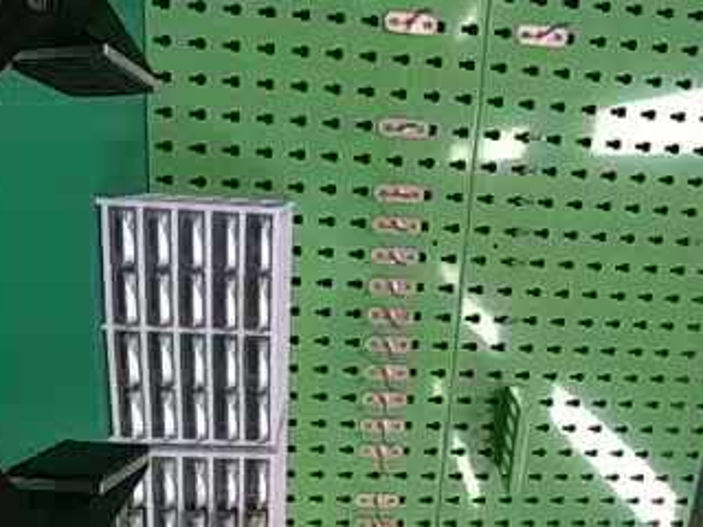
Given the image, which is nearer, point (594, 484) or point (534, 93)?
point (534, 93)

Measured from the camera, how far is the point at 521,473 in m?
0.759

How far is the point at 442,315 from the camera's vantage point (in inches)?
31.23

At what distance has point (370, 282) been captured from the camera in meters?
0.771

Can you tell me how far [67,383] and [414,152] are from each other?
0.553 m

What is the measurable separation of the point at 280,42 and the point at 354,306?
416mm

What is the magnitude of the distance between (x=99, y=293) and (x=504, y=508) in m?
0.770

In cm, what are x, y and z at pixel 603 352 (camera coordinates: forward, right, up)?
(79.8, 43.9, -15.5)

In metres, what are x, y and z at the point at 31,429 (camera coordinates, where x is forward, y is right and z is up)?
(0.516, -0.336, -0.175)

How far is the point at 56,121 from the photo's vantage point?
507mm

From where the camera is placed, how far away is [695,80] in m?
0.709

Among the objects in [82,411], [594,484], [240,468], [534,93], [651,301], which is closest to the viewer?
[82,411]

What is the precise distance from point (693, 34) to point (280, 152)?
2.166ft

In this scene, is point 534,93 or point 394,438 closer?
point 534,93

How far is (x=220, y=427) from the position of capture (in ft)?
2.164

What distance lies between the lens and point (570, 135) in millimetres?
725

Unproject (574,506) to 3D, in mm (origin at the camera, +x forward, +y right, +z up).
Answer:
(857, 419, -456)

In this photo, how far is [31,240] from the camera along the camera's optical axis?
488 millimetres

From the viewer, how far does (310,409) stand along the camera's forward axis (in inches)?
32.06

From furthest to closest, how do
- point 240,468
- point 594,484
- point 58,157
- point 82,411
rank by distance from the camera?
1. point 594,484
2. point 240,468
3. point 82,411
4. point 58,157

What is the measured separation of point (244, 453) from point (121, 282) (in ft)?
0.920

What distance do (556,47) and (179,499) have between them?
2.811ft

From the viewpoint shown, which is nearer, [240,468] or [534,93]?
[240,468]
